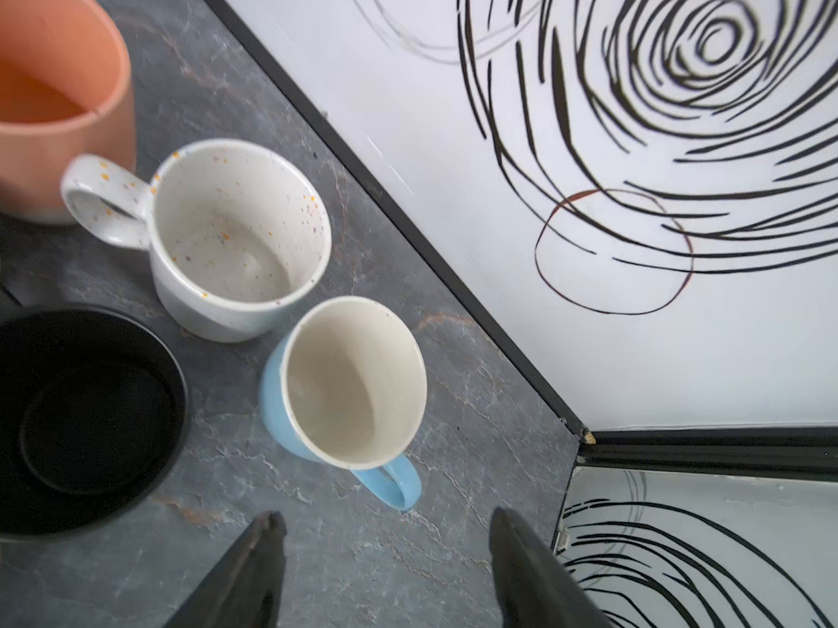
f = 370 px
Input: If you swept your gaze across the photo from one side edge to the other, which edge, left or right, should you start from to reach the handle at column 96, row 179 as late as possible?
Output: right
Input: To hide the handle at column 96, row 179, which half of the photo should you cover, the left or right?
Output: left
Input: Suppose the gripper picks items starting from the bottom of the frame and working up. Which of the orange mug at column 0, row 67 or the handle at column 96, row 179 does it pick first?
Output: the handle
